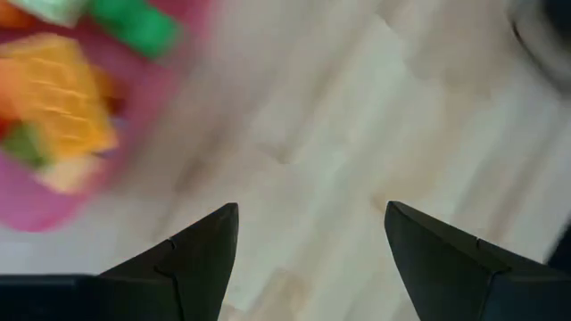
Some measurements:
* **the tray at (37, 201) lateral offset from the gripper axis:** Left by 16.1cm
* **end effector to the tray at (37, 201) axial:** 5.7cm
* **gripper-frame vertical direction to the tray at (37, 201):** Down
